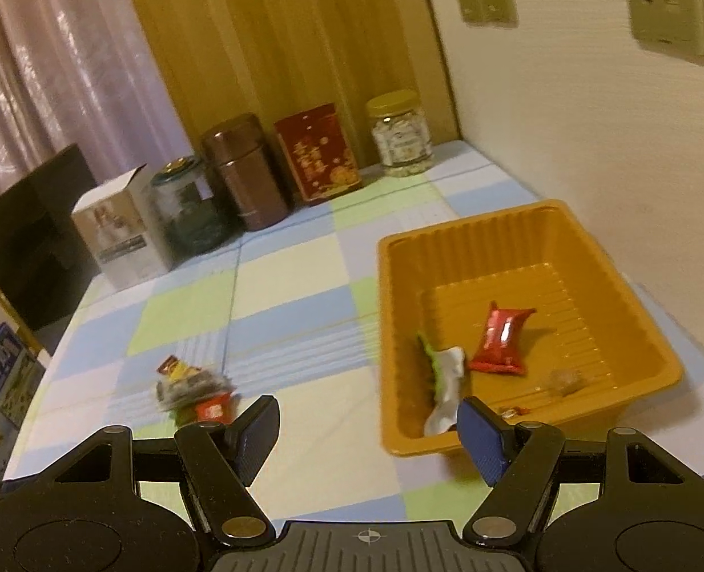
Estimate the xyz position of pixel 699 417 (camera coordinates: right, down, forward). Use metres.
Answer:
(0.283, 0.104, 0.251)

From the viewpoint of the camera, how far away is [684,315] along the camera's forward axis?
0.316 meters

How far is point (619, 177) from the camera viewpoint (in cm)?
36.5

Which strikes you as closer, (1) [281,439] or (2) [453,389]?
(2) [453,389]

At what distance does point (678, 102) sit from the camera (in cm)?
24.0

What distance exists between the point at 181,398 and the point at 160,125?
1.435 metres

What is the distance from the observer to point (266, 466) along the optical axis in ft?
1.187

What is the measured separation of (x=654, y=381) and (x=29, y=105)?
201.8 centimetres

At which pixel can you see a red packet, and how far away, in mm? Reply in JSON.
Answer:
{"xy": [501, 341], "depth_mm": 356}

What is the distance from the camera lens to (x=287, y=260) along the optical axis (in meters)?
0.650

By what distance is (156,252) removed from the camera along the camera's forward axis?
72.3 cm

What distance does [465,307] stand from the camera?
446 millimetres

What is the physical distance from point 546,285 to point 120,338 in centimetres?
62.4

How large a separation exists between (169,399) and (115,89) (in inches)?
59.07

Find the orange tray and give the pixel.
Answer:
(620, 271)

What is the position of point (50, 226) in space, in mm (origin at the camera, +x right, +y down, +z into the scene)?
(-731, -151, 844)

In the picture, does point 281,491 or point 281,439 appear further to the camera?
point 281,439

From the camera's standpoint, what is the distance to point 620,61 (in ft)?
0.946

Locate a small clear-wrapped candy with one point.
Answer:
(564,381)

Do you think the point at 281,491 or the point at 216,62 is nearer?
the point at 281,491
